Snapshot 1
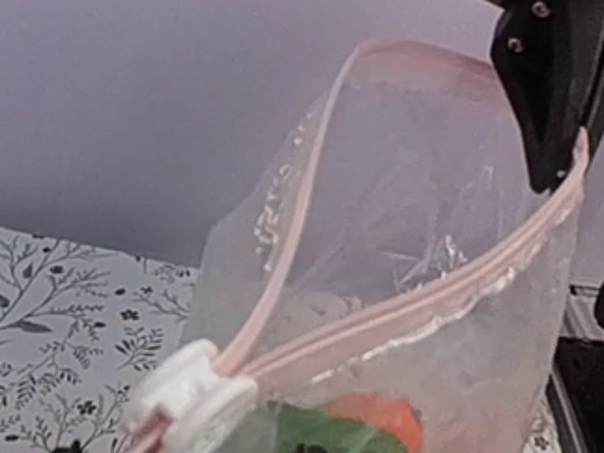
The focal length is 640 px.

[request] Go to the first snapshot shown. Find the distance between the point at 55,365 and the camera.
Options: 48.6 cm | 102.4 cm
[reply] 48.6 cm
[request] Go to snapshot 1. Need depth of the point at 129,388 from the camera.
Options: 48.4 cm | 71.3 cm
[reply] 48.4 cm
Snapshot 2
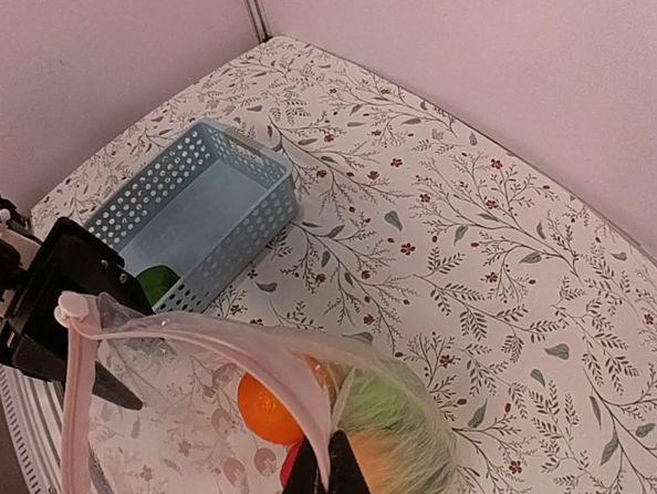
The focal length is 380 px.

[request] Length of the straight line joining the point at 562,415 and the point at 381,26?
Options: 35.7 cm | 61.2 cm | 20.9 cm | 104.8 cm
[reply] 61.2 cm
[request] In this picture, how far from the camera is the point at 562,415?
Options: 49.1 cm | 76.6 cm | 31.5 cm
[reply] 31.5 cm
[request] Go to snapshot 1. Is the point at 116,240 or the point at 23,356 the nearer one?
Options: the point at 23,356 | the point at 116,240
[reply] the point at 23,356
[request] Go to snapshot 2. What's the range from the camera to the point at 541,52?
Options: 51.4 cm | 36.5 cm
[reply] 36.5 cm
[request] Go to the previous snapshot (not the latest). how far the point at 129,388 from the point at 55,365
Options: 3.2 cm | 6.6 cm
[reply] 6.6 cm
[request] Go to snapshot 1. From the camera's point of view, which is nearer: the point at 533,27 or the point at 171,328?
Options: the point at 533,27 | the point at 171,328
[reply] the point at 533,27
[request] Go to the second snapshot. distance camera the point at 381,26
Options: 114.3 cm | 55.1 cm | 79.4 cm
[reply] 55.1 cm
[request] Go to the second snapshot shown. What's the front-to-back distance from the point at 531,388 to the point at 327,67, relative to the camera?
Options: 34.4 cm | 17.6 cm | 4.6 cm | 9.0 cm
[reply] 34.4 cm
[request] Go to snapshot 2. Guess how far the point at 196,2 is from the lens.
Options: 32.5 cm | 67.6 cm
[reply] 67.6 cm
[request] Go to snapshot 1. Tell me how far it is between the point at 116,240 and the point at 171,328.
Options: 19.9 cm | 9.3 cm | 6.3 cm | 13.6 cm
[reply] 19.9 cm
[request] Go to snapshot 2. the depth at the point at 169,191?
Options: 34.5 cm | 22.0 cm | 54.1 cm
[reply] 54.1 cm
